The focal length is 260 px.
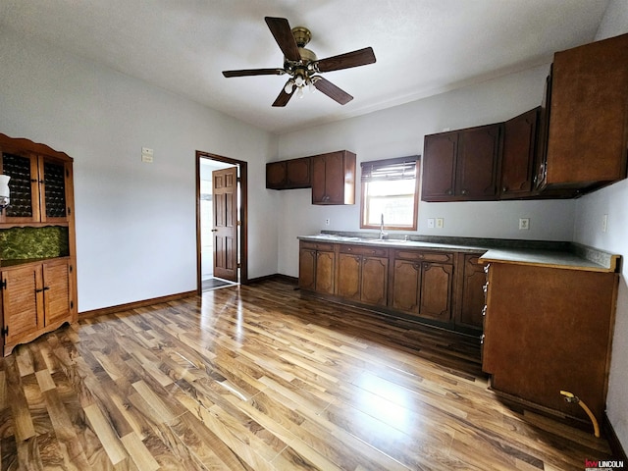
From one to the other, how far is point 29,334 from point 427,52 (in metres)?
4.42

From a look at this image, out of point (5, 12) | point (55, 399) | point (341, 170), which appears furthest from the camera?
point (341, 170)

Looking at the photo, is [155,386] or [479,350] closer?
[155,386]

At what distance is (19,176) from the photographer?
2.30 m

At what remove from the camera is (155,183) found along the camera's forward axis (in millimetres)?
3379

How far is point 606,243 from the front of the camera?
1.61m

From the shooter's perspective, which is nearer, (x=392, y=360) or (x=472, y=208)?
(x=392, y=360)

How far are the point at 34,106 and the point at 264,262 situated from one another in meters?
3.45

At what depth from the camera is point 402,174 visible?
353cm

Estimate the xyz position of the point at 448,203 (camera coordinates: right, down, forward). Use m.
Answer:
(1.66, -0.39, 3.17)

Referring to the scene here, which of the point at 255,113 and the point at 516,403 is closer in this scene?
the point at 516,403

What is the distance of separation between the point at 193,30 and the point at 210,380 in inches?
113

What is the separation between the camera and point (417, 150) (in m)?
3.39

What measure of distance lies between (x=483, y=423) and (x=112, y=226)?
12.7ft

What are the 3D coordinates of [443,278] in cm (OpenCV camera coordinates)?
(137, 45, 274)

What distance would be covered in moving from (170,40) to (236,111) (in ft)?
5.14

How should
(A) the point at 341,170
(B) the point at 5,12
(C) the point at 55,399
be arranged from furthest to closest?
(A) the point at 341,170 → (B) the point at 5,12 → (C) the point at 55,399

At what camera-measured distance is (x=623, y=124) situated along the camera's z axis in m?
1.37

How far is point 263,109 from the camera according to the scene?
3.84 m

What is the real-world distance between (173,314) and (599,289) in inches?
147

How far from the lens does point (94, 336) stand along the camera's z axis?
247 centimetres

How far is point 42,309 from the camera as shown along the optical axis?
239 cm

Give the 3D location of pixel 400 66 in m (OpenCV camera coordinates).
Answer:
(0.91, -1.77, 2.70)
